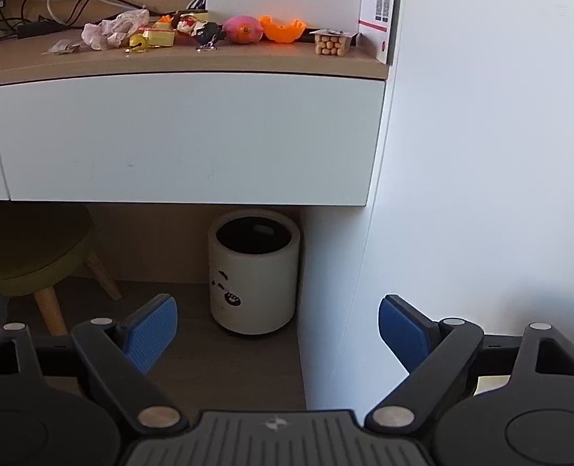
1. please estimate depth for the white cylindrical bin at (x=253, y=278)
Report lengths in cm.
96.6 cm
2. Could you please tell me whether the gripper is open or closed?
The gripper is open, with a wide gap between its two jaws.
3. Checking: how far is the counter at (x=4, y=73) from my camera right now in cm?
34.8 cm
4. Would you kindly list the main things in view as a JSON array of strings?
["desk with a white drawer front", "round-seated stool", "white cylindrical bin", "crumpled pale plastic", "pink rounded object", "orange object", "small clear container of light brown pieces", "white panel", "gripper jaws with blue pads"]
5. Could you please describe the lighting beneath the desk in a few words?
Dim and shadowy
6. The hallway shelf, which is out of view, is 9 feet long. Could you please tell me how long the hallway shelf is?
The hallway shelf is 9 feet long.
